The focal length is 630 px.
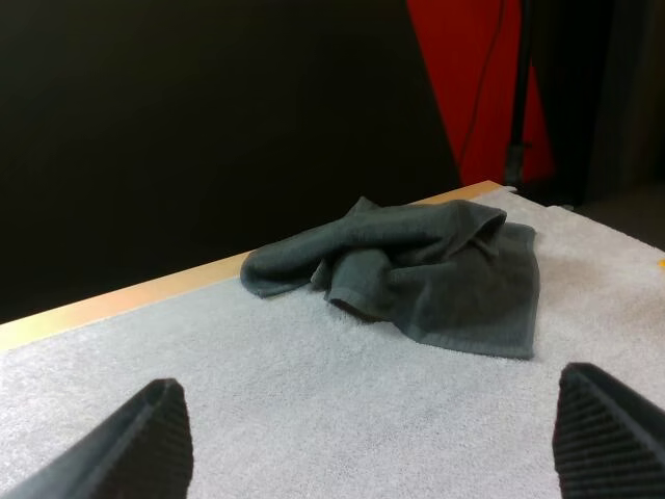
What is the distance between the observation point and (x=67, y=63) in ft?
2.912

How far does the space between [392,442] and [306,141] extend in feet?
2.317

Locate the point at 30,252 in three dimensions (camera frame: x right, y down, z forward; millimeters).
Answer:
(-478, -14, 967)

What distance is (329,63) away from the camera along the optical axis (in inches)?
42.16

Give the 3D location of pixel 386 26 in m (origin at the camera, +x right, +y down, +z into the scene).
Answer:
(0.069, -0.402, 1.090)

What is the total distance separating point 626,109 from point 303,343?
1.065 m

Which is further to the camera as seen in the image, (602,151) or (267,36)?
(602,151)

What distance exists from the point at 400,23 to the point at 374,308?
0.660 m

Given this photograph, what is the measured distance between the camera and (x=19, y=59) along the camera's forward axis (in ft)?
2.808

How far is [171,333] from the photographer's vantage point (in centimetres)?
65.9

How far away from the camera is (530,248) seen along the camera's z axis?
772 mm

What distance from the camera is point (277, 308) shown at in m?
0.692

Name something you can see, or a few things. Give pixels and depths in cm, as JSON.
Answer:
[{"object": "towel", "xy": [415, 270], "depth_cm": 64.4}]

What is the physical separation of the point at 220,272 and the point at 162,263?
0.342 m

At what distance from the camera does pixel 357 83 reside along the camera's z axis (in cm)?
111.3

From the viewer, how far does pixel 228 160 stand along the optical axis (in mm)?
1053

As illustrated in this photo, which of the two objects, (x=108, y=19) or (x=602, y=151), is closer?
(x=108, y=19)

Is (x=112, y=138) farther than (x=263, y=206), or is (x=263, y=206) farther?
(x=263, y=206)
